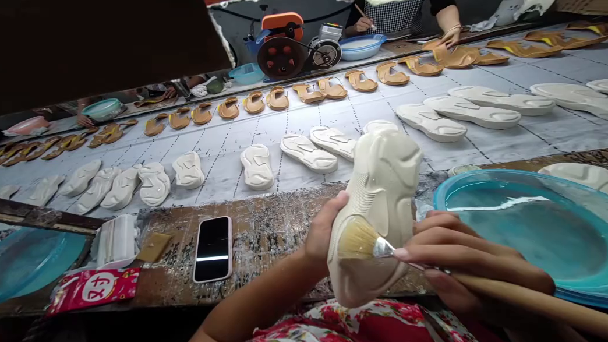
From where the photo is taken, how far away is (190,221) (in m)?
0.446

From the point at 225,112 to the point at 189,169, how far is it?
0.445m

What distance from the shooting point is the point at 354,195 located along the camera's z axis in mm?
202

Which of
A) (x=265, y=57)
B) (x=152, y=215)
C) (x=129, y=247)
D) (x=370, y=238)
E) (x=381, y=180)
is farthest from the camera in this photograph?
(x=265, y=57)

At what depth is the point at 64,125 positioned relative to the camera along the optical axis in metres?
1.102

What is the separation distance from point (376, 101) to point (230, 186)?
674 millimetres

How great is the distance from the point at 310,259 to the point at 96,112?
1.621 m

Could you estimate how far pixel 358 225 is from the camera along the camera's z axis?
0.181 metres

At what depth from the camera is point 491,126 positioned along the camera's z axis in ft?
1.810

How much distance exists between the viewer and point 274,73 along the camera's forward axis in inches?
34.72

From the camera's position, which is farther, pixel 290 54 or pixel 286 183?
pixel 290 54

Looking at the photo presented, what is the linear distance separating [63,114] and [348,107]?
2139mm

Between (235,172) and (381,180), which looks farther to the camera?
(235,172)

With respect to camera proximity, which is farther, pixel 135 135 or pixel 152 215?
pixel 135 135

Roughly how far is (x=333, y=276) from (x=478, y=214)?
331 mm

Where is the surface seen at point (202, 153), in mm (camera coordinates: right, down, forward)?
(-397, -89, 674)

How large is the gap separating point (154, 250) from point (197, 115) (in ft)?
2.577

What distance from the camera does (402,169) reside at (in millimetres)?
218

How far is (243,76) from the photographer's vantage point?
1.008 metres

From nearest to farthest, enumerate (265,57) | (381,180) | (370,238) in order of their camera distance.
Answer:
1. (370,238)
2. (381,180)
3. (265,57)

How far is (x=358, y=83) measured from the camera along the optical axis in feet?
2.668

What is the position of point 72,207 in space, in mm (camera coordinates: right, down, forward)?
(-844, 178, 594)

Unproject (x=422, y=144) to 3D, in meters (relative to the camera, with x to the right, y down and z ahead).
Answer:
(0.326, -0.102, 0.557)
